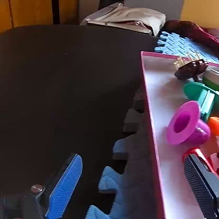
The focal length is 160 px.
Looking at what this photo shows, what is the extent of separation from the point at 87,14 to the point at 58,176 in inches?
59.04

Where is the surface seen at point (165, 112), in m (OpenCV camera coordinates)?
(0.078, 0.004, 0.217)

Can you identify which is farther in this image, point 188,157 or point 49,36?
point 49,36

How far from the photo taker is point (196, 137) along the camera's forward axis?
157 mm

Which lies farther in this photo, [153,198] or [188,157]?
[153,198]

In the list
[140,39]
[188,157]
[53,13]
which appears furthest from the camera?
[53,13]

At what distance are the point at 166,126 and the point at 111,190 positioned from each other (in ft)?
0.35

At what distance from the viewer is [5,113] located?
9.49 inches

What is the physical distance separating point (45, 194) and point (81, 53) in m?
0.35

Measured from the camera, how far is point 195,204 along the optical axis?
0.426 ft

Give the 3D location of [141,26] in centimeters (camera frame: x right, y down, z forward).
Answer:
(10.8, -30.3, 52.7)

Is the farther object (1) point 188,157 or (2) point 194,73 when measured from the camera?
(2) point 194,73

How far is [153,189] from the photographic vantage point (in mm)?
147

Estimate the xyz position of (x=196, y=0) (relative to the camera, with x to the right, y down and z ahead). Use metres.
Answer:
(0.495, -0.671, 0.706)

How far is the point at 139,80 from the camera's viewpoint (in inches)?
11.26

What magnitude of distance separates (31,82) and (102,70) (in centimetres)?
14.6

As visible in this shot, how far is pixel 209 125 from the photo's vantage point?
184 mm

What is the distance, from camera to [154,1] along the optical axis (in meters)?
0.81

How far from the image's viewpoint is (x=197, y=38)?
16.82 inches

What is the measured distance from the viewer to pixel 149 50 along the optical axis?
37.2 cm

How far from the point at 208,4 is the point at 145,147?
3.302 feet

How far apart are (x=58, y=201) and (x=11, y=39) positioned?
0.63 m

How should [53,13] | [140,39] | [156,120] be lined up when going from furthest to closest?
[53,13] → [140,39] → [156,120]
